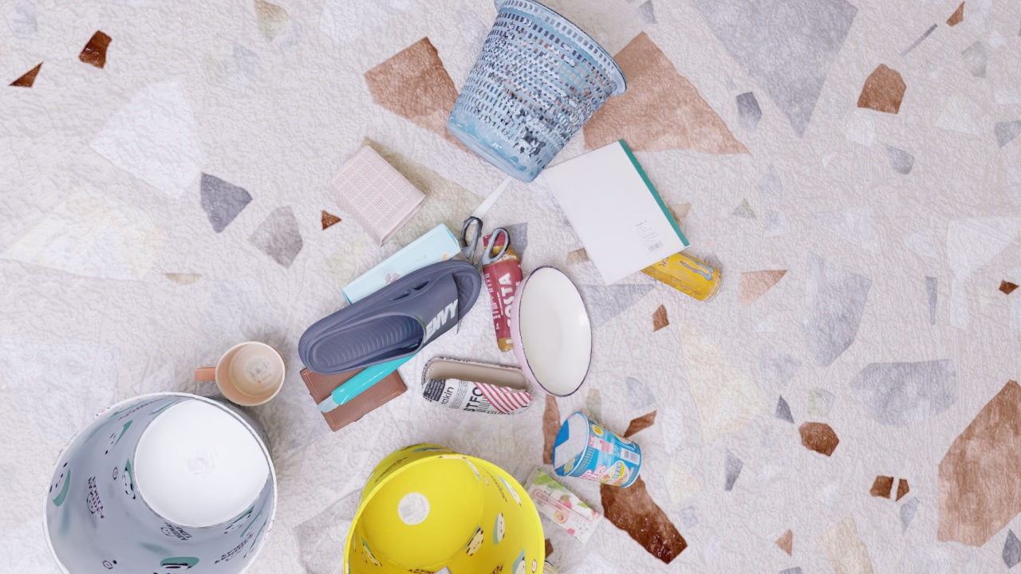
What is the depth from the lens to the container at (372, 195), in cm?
103.8
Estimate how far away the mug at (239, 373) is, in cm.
97.4
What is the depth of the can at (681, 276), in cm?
115.4
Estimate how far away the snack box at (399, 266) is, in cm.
104.6
